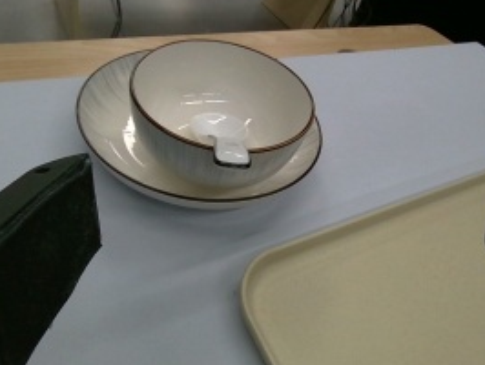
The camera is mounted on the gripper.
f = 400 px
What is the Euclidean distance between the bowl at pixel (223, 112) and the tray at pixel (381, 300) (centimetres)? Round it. 17 centimetres
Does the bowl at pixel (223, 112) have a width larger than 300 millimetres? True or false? False
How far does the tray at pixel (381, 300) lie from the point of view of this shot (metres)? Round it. 0.24 metres
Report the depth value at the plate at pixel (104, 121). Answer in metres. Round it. 0.29 metres
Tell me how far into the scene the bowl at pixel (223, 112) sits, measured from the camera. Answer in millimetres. 296 millimetres
